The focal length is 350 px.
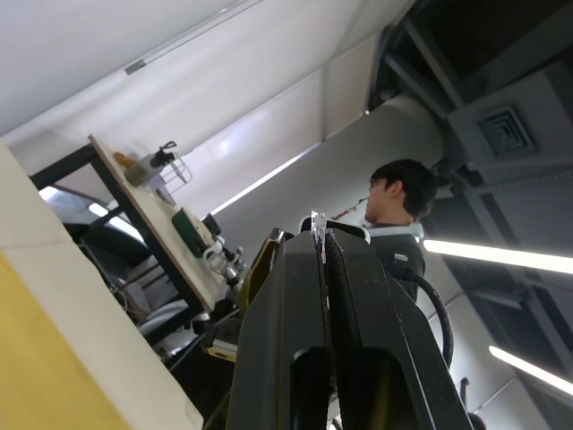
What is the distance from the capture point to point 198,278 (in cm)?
132.9

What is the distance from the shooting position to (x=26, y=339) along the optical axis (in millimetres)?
373

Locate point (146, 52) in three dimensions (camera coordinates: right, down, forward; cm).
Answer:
(-53.4, -61.0, 131.3)

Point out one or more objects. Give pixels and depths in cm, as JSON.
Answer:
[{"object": "tiny translucent small fuse", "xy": [319, 224], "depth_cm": 10.3}]

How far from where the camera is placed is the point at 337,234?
92 millimetres

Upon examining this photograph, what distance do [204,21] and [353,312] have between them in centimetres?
153.9

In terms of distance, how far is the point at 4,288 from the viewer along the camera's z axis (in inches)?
15.48

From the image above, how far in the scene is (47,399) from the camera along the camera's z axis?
0.344 metres

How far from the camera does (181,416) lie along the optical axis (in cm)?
62.6

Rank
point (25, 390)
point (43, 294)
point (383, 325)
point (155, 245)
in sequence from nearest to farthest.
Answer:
point (383, 325), point (25, 390), point (43, 294), point (155, 245)

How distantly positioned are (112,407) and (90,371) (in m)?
0.057

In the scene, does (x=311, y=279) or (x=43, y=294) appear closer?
(x=311, y=279)

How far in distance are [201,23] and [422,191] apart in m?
1.031

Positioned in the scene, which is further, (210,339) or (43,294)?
(43,294)

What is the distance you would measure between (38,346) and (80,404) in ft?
0.261

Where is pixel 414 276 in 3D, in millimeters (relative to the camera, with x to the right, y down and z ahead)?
(75, 37, 208)

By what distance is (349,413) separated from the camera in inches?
2.45

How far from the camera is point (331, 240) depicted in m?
0.091
